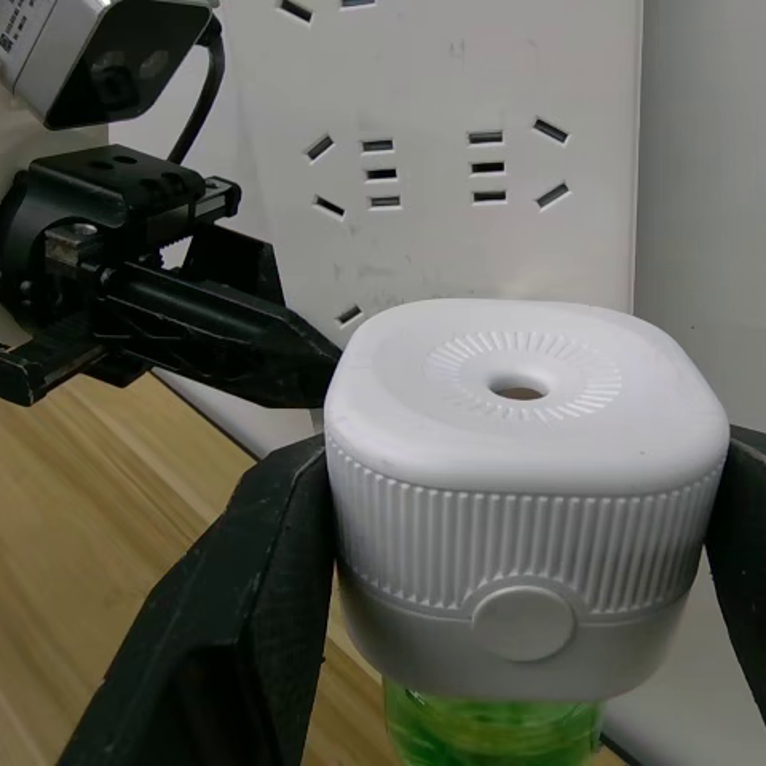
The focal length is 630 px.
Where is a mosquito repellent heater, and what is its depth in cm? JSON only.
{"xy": [525, 487], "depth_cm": 7.2}
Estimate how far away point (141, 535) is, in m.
0.395
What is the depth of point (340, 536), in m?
0.087
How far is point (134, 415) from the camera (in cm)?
48.0
